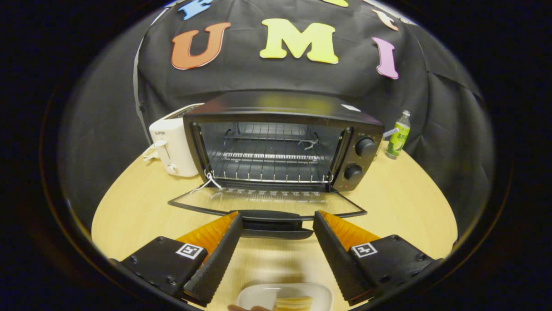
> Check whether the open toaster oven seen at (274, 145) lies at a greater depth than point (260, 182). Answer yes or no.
yes
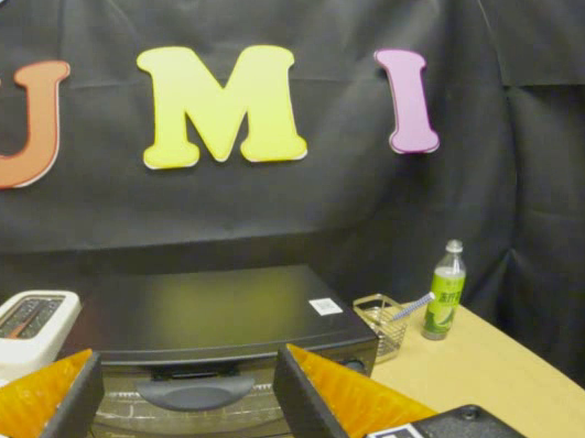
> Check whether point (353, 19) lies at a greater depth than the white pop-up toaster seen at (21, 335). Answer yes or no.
yes
